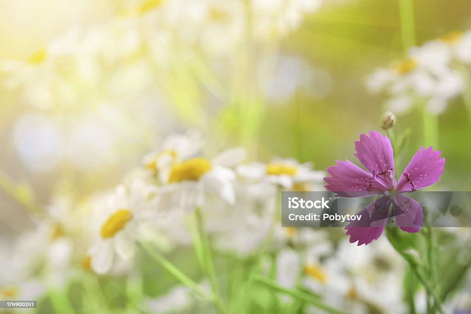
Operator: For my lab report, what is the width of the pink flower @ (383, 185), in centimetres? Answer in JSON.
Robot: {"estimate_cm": 2.8}
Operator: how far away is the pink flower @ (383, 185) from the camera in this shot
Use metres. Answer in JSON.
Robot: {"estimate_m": 0.132}
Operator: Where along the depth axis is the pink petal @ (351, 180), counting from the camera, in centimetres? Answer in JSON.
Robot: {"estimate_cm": 13.3}
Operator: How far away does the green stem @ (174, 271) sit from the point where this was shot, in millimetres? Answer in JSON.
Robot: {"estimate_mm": 171}
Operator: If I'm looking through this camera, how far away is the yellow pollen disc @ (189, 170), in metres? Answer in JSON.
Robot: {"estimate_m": 0.182}
